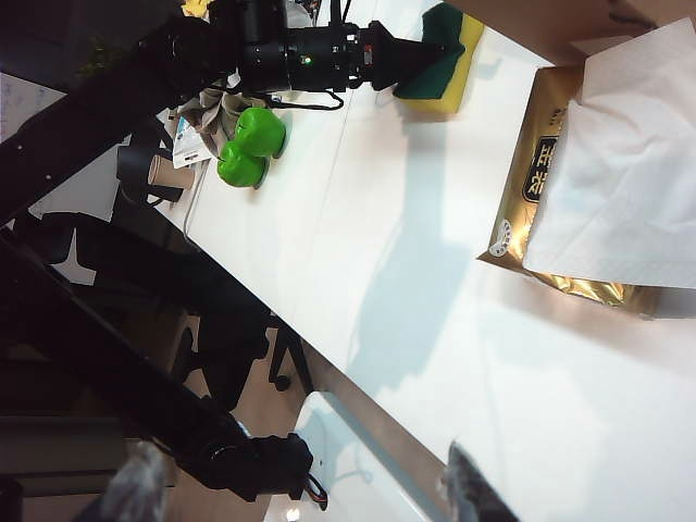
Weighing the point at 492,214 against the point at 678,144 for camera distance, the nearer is the point at 678,144.
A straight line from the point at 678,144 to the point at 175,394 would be 17.2 inches long.
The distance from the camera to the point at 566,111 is 11.4 inches.
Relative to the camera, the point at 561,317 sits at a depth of 13.4 inches.
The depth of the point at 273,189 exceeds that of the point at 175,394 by 14.4 inches.
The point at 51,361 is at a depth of 15.9 inches.
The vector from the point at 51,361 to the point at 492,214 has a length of 15.0 inches.
